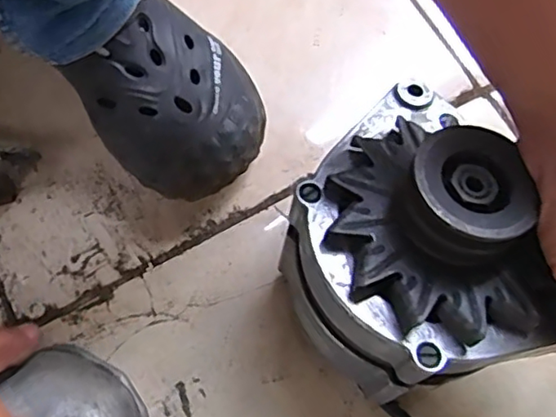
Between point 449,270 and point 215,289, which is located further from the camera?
point 215,289

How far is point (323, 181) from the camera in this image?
328 mm

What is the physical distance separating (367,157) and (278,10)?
224 mm

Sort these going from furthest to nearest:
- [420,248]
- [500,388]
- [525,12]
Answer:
[500,388]
[420,248]
[525,12]

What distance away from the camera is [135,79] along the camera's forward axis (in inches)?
16.00

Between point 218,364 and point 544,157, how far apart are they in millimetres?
254

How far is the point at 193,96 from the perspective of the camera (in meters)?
0.417

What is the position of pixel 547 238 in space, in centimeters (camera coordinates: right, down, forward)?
(12.3, 1.4, 27.7)

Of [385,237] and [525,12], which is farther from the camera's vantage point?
[385,237]

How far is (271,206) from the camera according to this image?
449 millimetres

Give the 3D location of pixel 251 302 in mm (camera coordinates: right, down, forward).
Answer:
(-20, 67, 427)

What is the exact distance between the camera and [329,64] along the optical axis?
0.486 meters

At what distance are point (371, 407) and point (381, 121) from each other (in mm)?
191

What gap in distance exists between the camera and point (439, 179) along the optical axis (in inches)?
11.05

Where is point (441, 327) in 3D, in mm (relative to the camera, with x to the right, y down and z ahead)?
(80, 58, 296)

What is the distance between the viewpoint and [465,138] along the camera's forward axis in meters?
0.291

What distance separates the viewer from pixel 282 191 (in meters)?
0.458

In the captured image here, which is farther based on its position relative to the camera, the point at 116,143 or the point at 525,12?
the point at 116,143

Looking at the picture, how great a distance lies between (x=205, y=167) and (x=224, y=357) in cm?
13.3

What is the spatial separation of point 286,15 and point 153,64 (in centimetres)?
14.0

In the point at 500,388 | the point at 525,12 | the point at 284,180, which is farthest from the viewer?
the point at 284,180

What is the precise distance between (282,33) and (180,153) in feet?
0.506

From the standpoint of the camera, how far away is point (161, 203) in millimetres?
448
